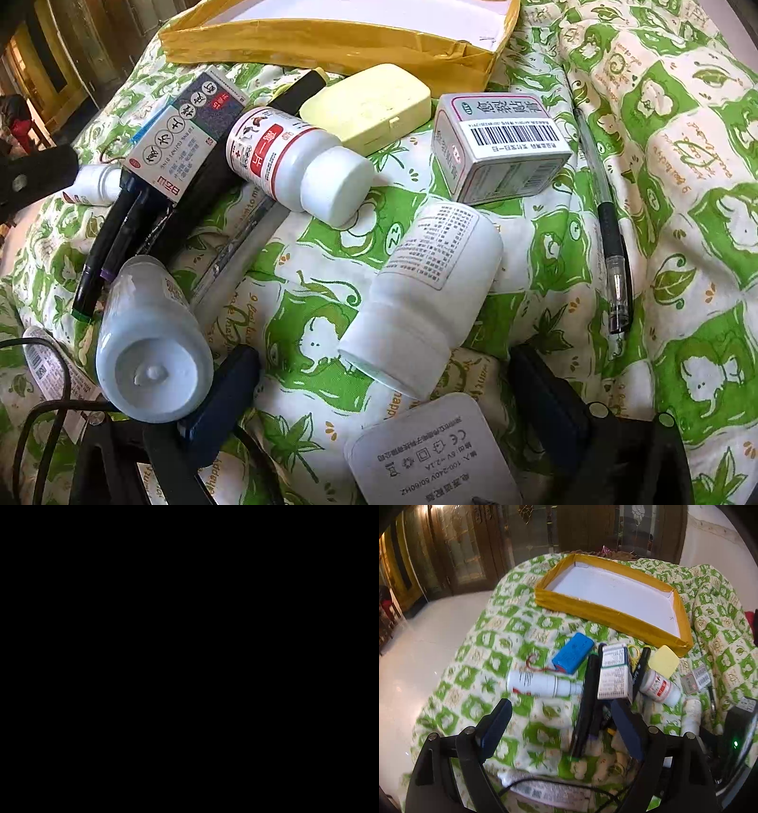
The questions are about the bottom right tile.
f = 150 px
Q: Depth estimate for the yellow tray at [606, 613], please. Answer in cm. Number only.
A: 22
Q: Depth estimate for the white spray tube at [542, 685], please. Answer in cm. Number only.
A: 17
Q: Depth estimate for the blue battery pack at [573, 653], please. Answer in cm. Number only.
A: 21
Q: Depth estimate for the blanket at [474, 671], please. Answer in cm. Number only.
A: 19
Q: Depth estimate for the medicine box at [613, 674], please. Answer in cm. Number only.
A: 16
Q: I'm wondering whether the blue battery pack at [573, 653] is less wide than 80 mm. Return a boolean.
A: true
